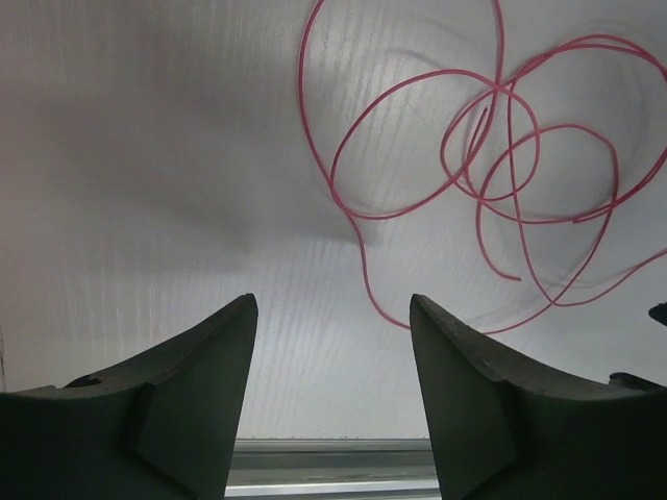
* **the point at (302, 468) observed depth:** 23.6 centimetres.
* **estimated depth of the point at (340, 219):** 16.1 centimetres.
* **the point at (237, 247) depth beyond the point at (362, 61):** 2.5 centimetres.
* **Euclidean distance the point at (472, 374) to the point at (237, 247):** 10.5 centimetres.
* **the point at (362, 61) to the point at (340, 219) straight line:** 5.7 centimetres.
